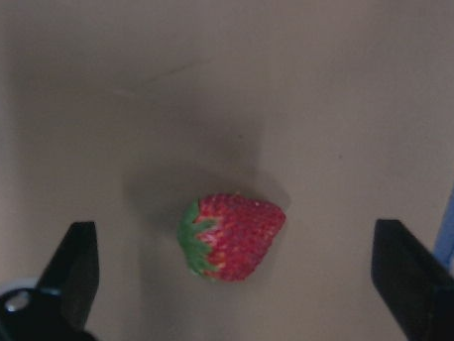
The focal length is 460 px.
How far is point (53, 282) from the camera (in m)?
0.111
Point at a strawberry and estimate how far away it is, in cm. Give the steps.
Position in the image: (226, 231)
Edge pixels: (184, 214), (265, 254)
Size in the image = sqrt((265 - 184)^2 + (254 - 214)^2) = 90 px
True size: about 3.1 cm
Depth = focal length * true size / size in the image = 460 * 3.1 / 90 = 15.8 cm
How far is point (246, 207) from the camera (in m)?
0.163
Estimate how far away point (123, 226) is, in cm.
18.3
